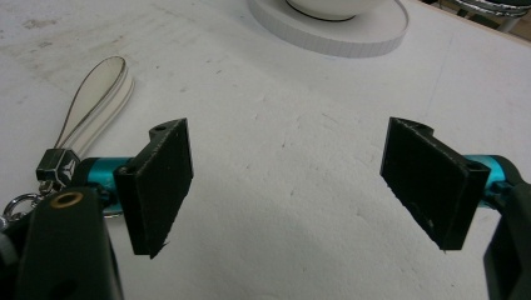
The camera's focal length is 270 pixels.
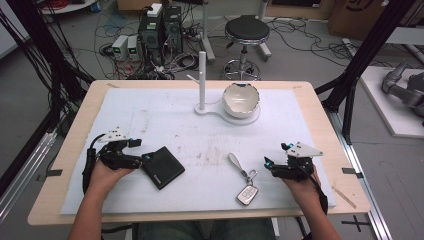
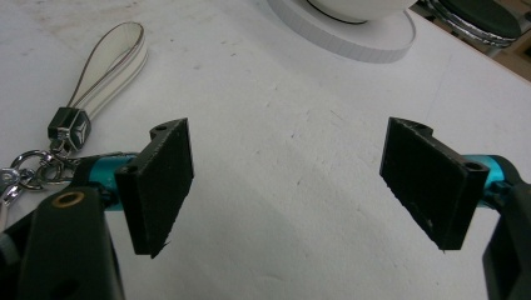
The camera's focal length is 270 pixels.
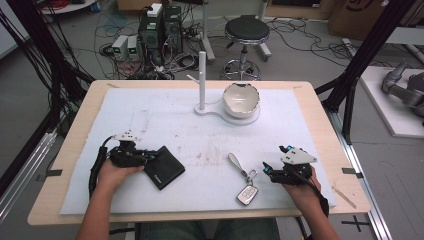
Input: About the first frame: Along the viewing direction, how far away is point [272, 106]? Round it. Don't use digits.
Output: Nineteen centimetres
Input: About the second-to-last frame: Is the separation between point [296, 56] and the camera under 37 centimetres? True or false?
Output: True
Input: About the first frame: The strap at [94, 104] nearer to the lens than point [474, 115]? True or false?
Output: True
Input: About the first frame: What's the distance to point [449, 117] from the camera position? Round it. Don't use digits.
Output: Twenty-one centimetres
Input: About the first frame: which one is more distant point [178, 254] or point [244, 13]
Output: Point [244, 13]
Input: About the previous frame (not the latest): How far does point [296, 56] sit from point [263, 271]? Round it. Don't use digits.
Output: Seventeen centimetres
